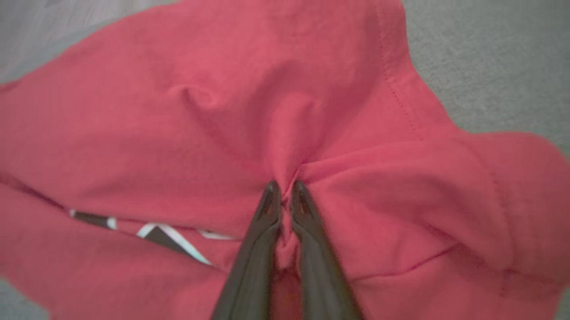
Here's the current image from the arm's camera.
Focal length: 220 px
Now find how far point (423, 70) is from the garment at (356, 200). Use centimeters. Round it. 10
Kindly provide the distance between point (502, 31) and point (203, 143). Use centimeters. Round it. 20
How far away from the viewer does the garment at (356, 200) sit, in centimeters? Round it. 9
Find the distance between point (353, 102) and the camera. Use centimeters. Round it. 11
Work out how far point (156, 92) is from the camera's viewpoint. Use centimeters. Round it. 10
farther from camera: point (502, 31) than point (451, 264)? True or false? True
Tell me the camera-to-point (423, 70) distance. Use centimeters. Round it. 13
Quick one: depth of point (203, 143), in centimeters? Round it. 10
